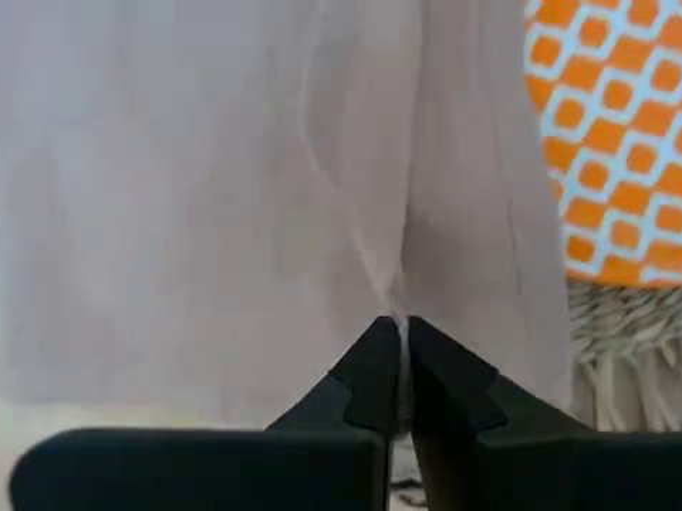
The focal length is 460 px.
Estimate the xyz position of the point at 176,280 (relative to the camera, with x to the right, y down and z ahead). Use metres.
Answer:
(-0.068, 0.010, 0.194)

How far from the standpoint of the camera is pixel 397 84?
165mm

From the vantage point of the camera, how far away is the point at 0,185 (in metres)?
0.210

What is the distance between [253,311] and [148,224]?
0.058 meters

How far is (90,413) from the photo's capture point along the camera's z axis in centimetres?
20.4

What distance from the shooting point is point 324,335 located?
0.184m

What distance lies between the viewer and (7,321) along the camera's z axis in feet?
0.690

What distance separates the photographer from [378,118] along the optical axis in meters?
0.169

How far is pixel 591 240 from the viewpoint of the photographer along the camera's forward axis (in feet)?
0.486

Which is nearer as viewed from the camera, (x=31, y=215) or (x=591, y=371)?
(x=591, y=371)

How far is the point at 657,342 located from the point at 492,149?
3.66 inches

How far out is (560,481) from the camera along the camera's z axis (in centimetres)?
3.8

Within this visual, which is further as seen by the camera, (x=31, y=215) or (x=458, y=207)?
(x=31, y=215)

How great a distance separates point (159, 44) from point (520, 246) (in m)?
0.164

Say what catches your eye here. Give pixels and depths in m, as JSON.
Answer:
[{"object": "napkin", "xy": [183, 185], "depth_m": 0.192}]

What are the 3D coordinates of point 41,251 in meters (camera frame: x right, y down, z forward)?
(-0.132, -0.002, 0.207)

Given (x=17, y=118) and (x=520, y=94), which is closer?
(x=520, y=94)

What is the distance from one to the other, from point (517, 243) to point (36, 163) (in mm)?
205
